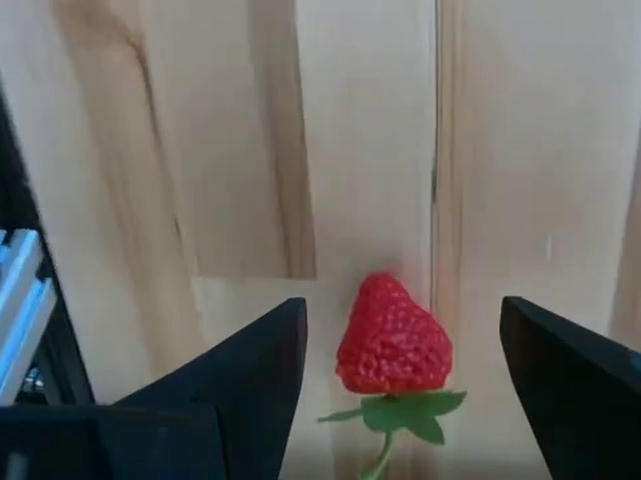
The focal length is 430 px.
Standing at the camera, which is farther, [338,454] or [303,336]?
[338,454]

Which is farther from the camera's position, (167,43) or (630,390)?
(167,43)

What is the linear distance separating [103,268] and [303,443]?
9.9 centimetres

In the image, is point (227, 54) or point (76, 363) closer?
point (227, 54)

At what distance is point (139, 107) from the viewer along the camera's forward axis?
13.9 cm

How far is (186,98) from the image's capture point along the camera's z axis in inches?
5.28

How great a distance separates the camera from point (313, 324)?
0.15m

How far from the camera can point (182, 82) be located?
133 mm

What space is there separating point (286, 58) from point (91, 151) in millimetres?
73

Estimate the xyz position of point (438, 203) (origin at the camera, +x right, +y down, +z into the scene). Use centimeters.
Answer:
(3.5, -1.1, 12.5)

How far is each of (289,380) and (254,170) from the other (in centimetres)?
7.0

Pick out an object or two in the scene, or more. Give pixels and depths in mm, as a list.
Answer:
- red strawberry [393,350]: 113 mm

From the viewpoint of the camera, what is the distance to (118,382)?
182 millimetres

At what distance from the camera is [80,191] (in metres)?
0.15

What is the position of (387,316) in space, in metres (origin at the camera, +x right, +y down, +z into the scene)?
(0.019, 0.021, 0.118)

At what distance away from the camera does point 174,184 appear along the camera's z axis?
0.14 metres

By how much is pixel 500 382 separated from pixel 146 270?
128 mm

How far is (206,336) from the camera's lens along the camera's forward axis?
16.3 centimetres
